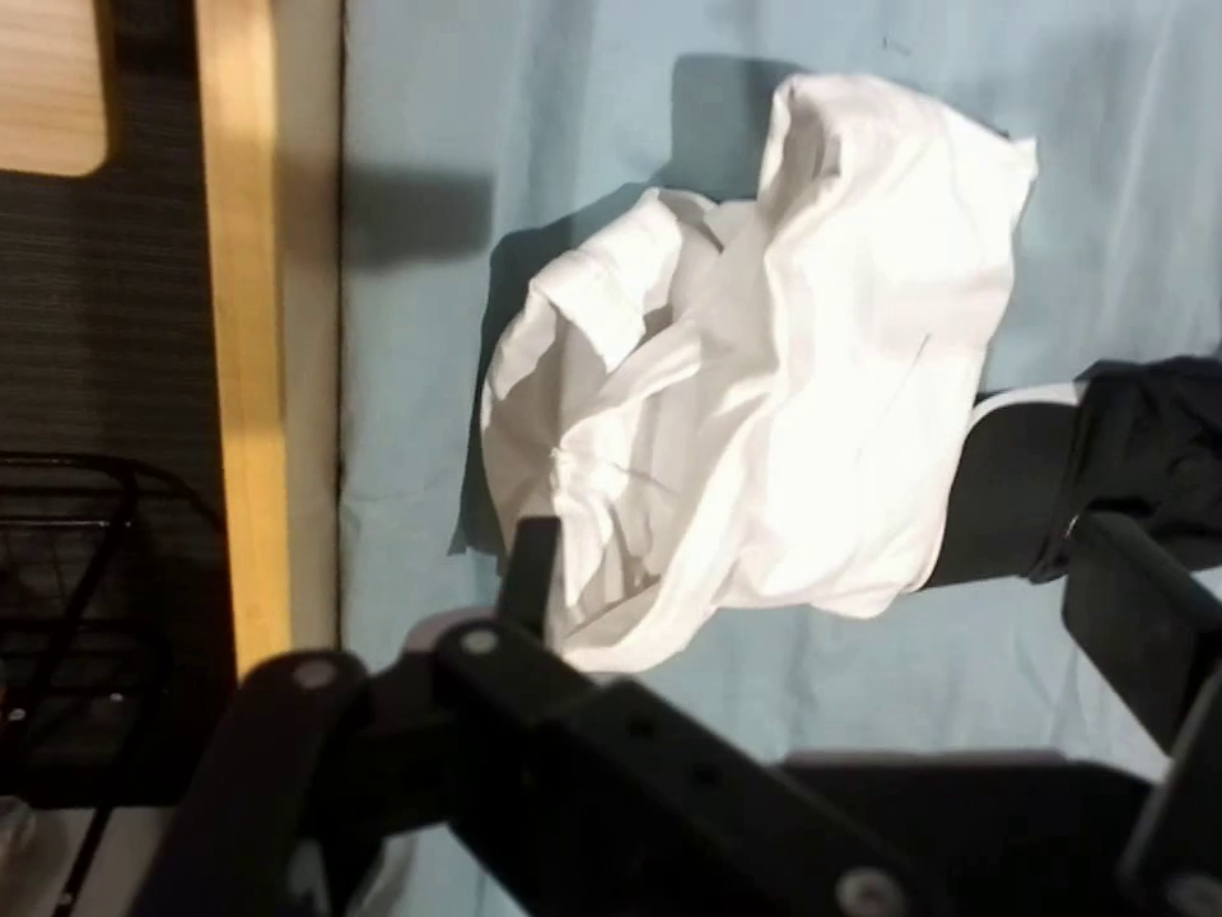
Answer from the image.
What's the white garment at pixel [735, 371]'s width, in m? Return JSON.
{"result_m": 0.208}
what is distance of the white garment at pixel [735, 371] to the camera
I need it in m. Return JSON.
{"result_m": 0.378}
